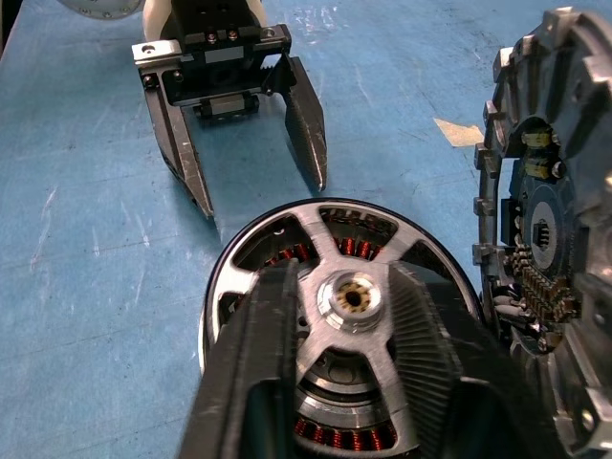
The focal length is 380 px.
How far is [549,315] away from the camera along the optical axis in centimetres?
8.1

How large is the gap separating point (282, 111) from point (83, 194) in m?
0.123

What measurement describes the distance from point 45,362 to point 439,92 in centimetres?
26.5

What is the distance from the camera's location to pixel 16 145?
0.693ft

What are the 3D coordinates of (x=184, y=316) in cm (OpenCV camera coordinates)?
(-4.8, 3.5, 15.6)

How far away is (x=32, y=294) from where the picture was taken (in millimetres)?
160

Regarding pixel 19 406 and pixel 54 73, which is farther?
pixel 54 73

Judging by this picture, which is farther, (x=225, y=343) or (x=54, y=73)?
(x=54, y=73)

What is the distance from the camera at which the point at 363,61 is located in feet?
0.898

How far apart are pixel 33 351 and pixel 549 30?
0.191m

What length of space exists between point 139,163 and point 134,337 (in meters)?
0.099

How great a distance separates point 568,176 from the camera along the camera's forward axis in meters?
0.078

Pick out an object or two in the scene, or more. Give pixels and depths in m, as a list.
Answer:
- round finned grey metal lid (549, 239): 0.090 m
- spoked rotor (331, 287): 0.105 m

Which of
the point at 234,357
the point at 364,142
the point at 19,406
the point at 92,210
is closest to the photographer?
the point at 234,357

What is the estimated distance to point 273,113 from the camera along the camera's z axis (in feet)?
0.767

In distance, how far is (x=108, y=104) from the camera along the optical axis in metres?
0.233

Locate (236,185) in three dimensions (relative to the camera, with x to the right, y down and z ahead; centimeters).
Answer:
(-3.3, -2.5, 19.9)

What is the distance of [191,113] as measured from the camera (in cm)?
23.1
